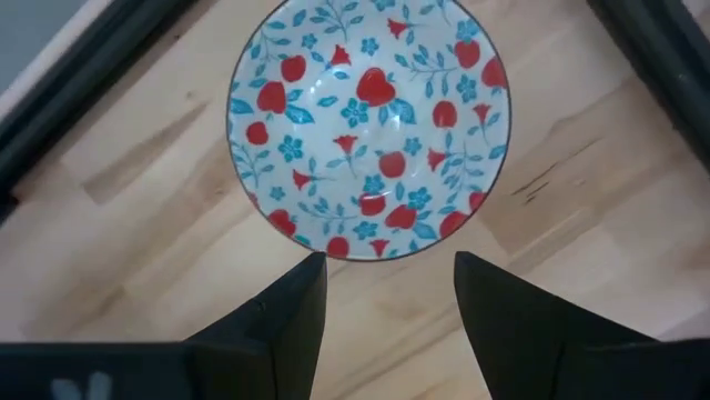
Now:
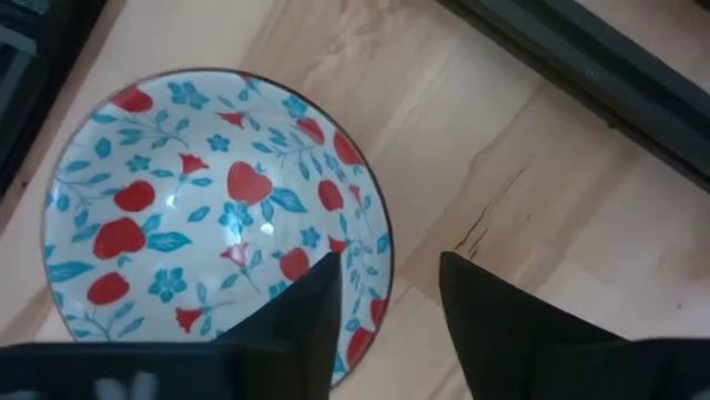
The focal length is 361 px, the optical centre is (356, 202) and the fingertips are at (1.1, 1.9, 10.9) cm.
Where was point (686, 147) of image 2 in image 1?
out of view
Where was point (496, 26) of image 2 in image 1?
[614, 12]
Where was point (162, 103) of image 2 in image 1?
out of view
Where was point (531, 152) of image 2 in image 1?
[603, 132]
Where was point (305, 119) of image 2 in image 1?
[469, 42]
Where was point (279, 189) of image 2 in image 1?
[399, 100]
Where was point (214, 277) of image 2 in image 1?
[324, 155]
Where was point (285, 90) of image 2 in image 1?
[466, 13]
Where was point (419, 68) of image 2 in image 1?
[540, 37]
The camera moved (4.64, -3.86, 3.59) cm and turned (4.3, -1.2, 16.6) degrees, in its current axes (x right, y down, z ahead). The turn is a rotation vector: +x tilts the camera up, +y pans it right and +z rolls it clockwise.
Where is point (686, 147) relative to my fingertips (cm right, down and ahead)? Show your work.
Same point in image 1: out of view, so can't triangulate
Estimated depth: about 13.9 cm
Right of the camera: about 12.9 cm
Down from the camera: about -2.1 cm
From the fingertips = (right, down, depth) - fingertips = (12.9, -2.1, 13.9) - (1.1, 1.9, 10.9) = (11.8, -4.0, 3.0) cm
Between the fingers? no
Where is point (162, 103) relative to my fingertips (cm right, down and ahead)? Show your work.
Same point in image 1: out of view, so can't triangulate
Estimated depth: about 12.0 cm
Right of the camera = (x - centre x) * depth / focal length = (162 - 356) * 12.0 / 361 = -6.4 cm
Down from the camera = (y - centre y) * depth / focal length = (103 - 202) * 12.0 / 361 = -3.3 cm
From the fingertips = (right, down, depth) - fingertips = (-6.4, -3.3, 12.0) - (1.1, 1.9, 10.9) = (-7.5, -5.2, 1.1) cm
Between the fingers? no
